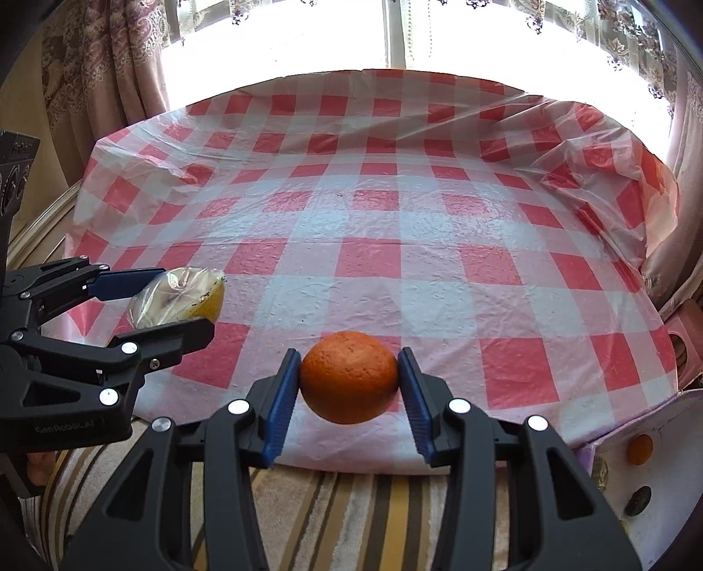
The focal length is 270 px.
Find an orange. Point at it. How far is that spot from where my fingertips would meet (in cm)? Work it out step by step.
Where the fingertips would meet: pixel (352, 363), depth ≈ 12.9 cm
Orange: pixel (347, 373), depth ≈ 10.2 cm
Forward = object depth - fingertip depth = 10.2 - 12.9 = -2.7 cm
Right of the fingertips ≈ -0.2 cm
Down from the fingertips ≈ -0.4 cm
Total distance = √(forward² + right² + down²) = √((-2.7)² + (-0.2)² + (-0.4)²) = 2.7 cm
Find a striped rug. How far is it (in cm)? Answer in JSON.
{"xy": [318, 520], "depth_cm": 9.8}
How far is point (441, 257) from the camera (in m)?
0.238
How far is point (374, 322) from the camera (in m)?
0.195
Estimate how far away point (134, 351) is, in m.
0.078
